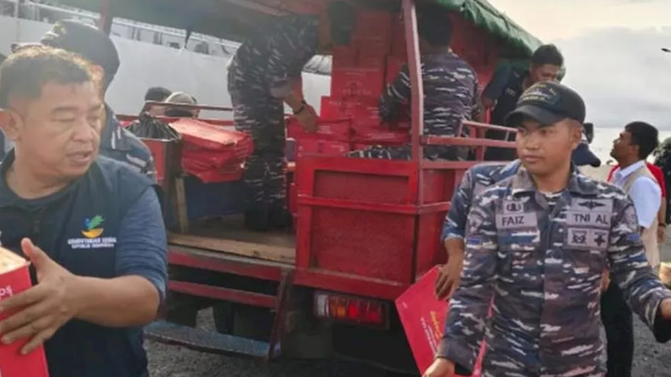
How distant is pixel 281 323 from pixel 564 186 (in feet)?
5.34

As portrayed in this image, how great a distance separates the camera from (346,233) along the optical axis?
133 inches

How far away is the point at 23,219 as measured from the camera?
1.62 m

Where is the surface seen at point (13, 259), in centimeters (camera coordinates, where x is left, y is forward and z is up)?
(56, 125, -12)

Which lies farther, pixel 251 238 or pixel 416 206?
pixel 251 238

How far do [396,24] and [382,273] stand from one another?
265cm

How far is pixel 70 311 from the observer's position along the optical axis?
4.38 ft

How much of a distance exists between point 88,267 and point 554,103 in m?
1.44

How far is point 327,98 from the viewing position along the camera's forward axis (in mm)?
5774

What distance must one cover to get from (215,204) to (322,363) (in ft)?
4.16

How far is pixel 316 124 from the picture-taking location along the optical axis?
552 cm

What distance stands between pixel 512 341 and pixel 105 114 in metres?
1.56

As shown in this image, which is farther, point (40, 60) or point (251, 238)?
point (251, 238)

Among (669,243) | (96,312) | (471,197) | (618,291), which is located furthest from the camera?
(669,243)

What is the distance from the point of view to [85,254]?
63.3 inches

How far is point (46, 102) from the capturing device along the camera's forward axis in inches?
62.6

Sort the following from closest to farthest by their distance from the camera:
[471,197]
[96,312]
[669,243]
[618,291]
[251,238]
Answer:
[96,312] → [471,197] → [618,291] → [251,238] → [669,243]

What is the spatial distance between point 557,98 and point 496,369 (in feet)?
2.88

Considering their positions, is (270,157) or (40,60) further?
(270,157)

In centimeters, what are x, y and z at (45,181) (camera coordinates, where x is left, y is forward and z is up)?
(66, 165, 2)

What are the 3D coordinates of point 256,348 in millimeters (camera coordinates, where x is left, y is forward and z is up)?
(377, 3421, -767)

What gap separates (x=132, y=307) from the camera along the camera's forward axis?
59.0 inches

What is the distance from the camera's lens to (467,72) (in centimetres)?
412
